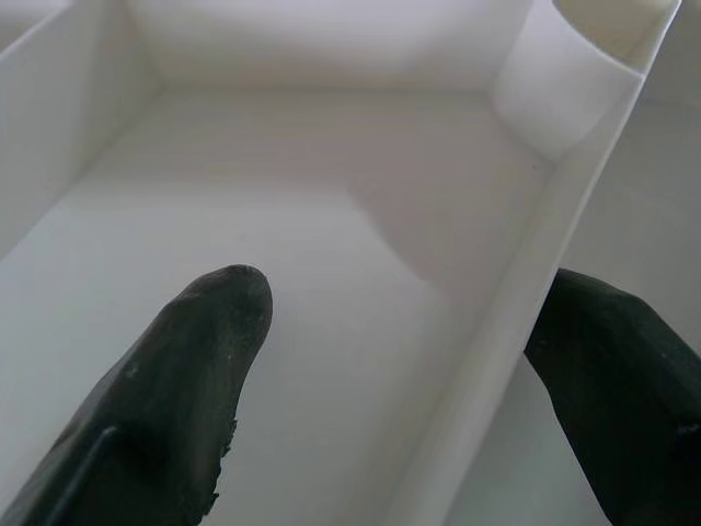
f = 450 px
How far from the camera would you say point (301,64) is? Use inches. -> Roughly 6.5 inches.
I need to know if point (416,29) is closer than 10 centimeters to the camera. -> No.
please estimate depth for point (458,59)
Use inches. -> Roughly 5.6 inches.
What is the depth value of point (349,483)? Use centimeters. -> Roughly 9.1 centimeters.
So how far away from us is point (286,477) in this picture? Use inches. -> Roughly 3.7 inches.
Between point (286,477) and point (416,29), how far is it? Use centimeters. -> Roughly 13.6 centimeters.
